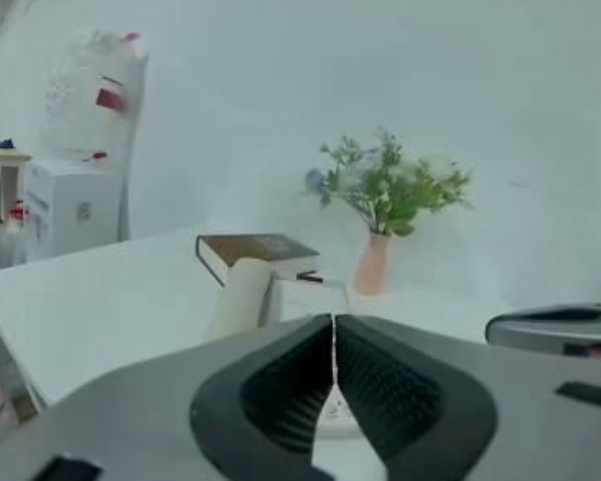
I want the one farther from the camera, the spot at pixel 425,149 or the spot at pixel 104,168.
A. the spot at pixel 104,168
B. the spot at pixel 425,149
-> A
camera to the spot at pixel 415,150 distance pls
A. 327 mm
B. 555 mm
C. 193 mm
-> B
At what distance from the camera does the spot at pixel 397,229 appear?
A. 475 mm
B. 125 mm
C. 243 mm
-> A
